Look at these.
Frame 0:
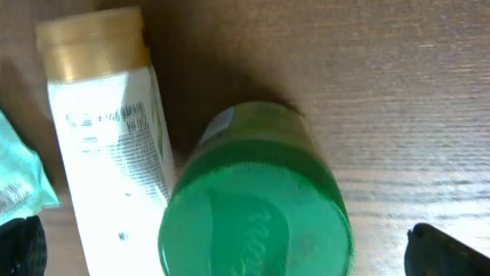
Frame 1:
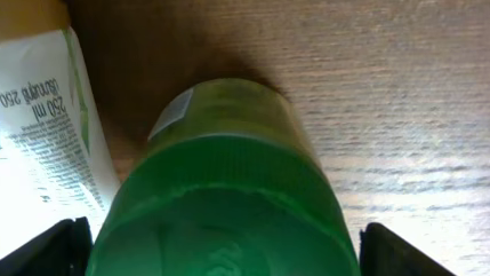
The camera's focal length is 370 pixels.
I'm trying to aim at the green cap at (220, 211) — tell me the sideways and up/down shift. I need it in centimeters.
right 0.1 cm, then up 1.8 cm

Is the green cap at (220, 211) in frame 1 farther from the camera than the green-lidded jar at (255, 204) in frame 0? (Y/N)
N

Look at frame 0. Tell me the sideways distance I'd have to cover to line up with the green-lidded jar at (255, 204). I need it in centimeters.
right 1.2 cm

